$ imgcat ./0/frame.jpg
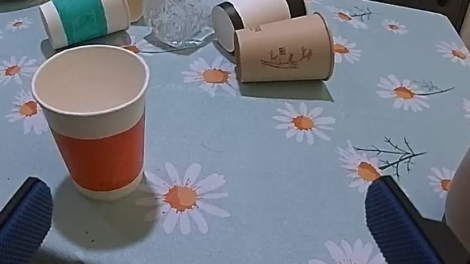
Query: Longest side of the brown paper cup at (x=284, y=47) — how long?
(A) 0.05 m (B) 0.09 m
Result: B
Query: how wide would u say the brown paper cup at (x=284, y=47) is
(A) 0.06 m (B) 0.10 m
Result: A
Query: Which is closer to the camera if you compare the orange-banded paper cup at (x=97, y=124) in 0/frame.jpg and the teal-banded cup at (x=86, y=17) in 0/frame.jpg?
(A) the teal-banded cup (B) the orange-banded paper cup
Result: B
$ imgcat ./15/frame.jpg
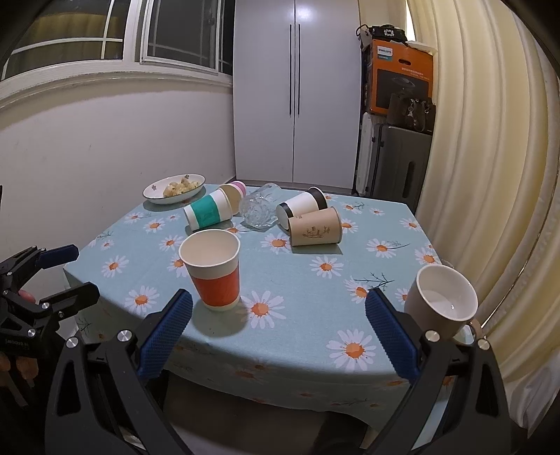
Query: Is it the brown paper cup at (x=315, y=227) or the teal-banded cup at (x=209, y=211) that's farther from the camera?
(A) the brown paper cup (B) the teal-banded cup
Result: B
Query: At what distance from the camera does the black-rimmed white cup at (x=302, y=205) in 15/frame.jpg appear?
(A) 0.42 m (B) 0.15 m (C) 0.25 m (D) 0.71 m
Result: A
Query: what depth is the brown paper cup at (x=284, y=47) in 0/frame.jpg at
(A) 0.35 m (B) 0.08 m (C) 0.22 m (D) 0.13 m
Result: A
